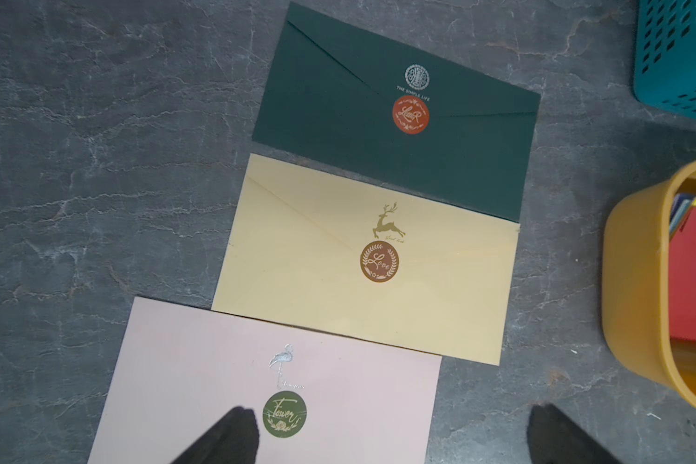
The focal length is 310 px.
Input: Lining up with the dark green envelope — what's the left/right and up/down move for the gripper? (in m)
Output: Right 0.005 meters, up 0.056 meters.
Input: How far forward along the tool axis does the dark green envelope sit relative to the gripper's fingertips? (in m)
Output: 0.202 meters.
